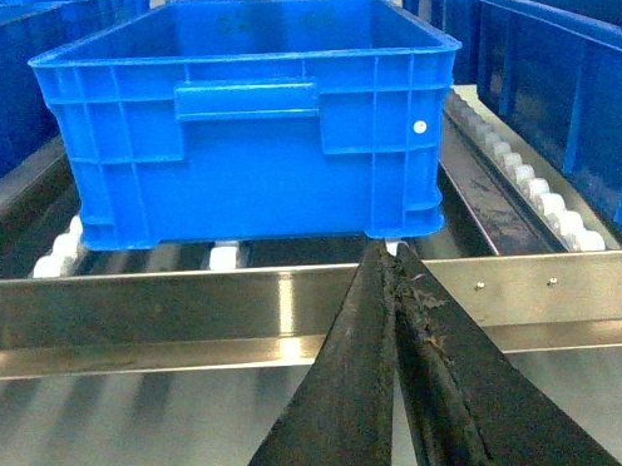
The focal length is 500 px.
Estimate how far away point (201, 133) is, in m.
0.388
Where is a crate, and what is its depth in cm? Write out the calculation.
Position in the image: (221, 118)
Edge pixels: (60, 127), (440, 111)
Apparent span = √((440 − 60)² + (127 − 111)²) = 380 px
Physical span ≈ 29.4 cm
Depth = focal length × physical span / apparent span = 500 × 29.4 / 380 = 38.7 cm
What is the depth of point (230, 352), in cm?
38.9
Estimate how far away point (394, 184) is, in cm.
41.4
